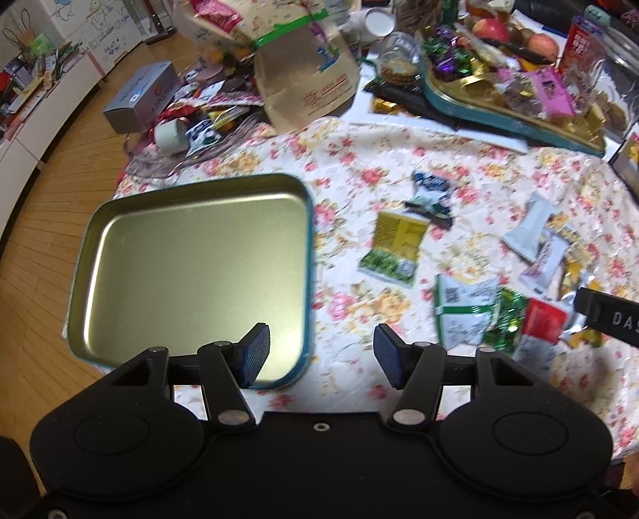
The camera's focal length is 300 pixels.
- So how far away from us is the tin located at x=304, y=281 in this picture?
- ~26.4 cm
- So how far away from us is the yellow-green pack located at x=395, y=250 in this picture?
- ~25.3 cm
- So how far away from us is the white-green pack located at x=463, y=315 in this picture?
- ~20.7 cm
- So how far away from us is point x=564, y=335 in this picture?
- ~19.8 cm
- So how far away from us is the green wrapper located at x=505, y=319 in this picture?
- ~21.5 cm
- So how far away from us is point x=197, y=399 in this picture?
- ~23.4 cm
